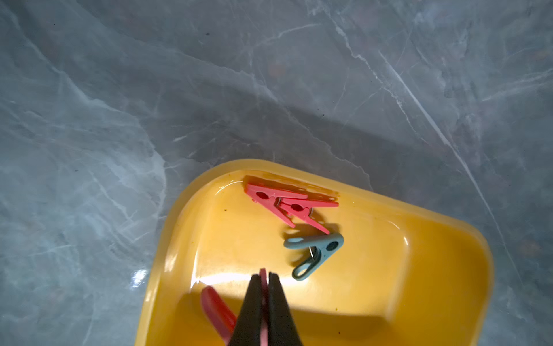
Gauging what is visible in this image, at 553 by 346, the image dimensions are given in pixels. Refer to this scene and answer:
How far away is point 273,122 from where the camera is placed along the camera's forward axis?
177 mm

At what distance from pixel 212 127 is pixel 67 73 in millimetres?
111

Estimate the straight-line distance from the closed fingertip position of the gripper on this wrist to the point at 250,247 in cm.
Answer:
8.5

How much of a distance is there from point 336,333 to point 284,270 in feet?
0.289

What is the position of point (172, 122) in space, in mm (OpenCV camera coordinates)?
(-80, -40, 162)

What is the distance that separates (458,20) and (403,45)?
0.074 m

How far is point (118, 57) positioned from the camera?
0.495 ft

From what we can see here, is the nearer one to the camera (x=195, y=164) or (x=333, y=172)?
(x=195, y=164)

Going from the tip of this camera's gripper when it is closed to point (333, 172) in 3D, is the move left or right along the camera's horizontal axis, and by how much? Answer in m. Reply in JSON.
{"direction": "right", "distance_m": 0.064}

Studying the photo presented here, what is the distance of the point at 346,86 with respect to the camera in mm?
188

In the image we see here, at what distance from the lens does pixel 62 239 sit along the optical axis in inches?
6.04

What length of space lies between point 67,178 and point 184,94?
0.109m

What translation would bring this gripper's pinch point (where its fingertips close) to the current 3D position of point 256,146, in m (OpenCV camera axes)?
(-0.011, -0.074, 0.081)

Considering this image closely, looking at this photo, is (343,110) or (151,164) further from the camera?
(343,110)

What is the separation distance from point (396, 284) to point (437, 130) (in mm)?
163

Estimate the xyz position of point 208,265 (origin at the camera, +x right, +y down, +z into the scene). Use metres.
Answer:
(-0.053, 0.076, 0.172)

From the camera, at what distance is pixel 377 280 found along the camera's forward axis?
0.205 metres

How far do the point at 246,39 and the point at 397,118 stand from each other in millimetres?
167

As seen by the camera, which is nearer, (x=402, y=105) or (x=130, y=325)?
(x=130, y=325)

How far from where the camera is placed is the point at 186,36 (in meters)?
0.159

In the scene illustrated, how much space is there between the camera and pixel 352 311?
0.201 metres

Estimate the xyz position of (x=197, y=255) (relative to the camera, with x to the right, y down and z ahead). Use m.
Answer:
(-0.062, 0.067, 0.170)

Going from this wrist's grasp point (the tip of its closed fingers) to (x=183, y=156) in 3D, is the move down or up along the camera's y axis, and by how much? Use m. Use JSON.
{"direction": "up", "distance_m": 0.064}

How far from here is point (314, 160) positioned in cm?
18.7

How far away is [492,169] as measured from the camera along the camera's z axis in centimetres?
23.0
